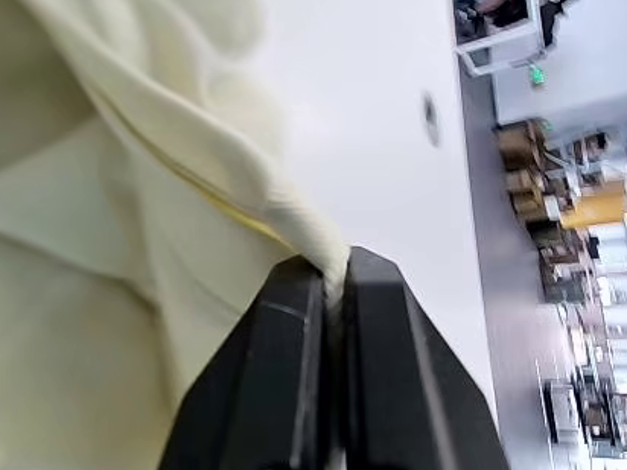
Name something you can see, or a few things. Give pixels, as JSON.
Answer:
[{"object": "cloth", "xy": [38, 142]}]

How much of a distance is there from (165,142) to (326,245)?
1.78 inches

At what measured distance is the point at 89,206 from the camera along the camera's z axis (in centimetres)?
11.8

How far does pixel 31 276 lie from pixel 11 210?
16mm

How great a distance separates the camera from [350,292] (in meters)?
0.07

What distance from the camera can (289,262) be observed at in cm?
8.2

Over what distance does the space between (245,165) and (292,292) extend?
0.03 metres

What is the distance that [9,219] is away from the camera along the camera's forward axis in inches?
4.40

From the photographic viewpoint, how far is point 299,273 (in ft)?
0.26

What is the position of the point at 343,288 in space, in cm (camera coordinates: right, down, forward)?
(0.5, 0.9, 7.8)

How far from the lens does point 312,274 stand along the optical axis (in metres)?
0.08

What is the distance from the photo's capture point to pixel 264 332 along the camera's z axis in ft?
0.21

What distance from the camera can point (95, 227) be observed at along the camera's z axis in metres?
0.12

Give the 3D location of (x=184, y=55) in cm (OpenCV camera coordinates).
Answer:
(-3.1, -4.4, 11.5)
